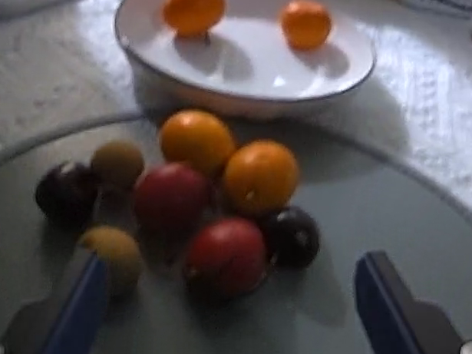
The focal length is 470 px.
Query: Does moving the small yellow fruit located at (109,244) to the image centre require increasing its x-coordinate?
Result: yes
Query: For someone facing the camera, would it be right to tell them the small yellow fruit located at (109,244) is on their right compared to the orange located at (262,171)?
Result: yes
